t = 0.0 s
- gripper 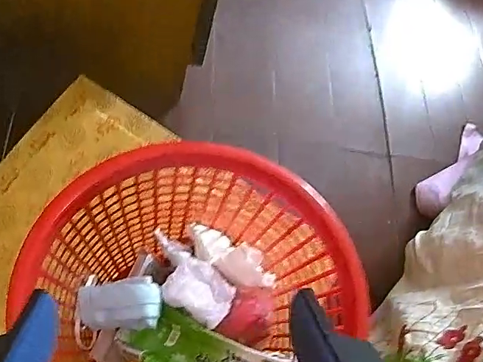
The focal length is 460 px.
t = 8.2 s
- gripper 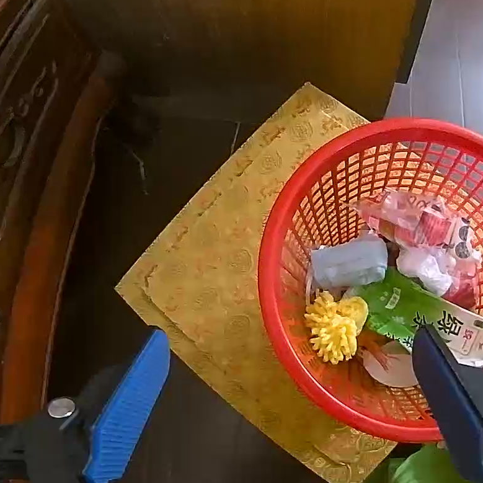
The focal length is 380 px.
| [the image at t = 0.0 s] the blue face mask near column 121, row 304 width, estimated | 36 mm. |
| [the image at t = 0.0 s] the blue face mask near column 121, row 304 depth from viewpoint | 318 mm. |
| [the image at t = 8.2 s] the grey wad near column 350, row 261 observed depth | 306 mm. |
